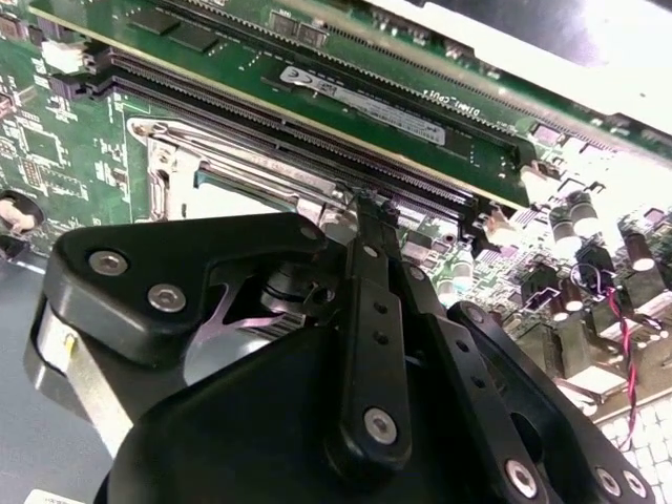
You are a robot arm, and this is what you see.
3D dist the spot at pixel x=377, y=105 to the spot at pixel x=528, y=392 = 83 millimeters.
the spot at pixel x=80, y=342 camera range = 70 millimeters.
distance camera to the spot at pixel x=125, y=371 = 68 millimeters.
nearer item, the spot at pixel x=411, y=280 vs the spot at pixel x=528, y=392 = The spot at pixel x=528, y=392.
Distance (the spot at pixel x=125, y=371, the spot at pixel x=411, y=280) = 76 millimeters.
